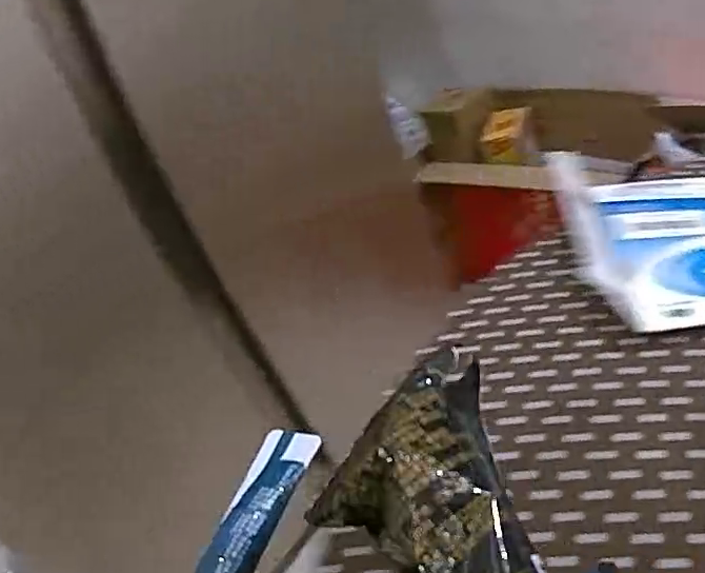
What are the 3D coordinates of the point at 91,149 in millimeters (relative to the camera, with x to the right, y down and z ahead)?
(-328, -180, 750)

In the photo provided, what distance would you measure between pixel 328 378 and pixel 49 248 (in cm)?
54.5

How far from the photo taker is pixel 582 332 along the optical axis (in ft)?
0.821

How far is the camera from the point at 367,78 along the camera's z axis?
3.559ft

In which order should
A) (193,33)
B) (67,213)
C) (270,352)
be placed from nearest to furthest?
(67,213), (193,33), (270,352)

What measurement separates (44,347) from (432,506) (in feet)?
2.434

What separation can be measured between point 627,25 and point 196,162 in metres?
0.838

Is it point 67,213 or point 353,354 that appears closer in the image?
point 67,213

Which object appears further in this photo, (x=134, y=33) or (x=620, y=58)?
(x=620, y=58)

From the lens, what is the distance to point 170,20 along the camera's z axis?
791 mm

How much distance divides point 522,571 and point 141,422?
83.3cm

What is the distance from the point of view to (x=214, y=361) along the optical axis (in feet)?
3.077

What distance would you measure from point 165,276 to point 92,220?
0.138 metres

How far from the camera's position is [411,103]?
151.5cm

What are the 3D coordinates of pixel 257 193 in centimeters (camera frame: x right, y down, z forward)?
(-14.3, -14.0, 95.1)

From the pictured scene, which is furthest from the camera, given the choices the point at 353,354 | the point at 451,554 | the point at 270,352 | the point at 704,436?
the point at 353,354

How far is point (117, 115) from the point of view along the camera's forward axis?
2.556 ft

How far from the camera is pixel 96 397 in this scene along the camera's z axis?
0.797 metres

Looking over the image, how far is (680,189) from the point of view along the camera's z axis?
0.302 m

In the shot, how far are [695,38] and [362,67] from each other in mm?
609

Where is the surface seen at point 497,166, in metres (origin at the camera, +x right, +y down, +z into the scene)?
(0.279, -0.244, 1.262)

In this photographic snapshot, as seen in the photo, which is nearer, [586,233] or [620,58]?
[586,233]

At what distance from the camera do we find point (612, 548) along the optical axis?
169 millimetres
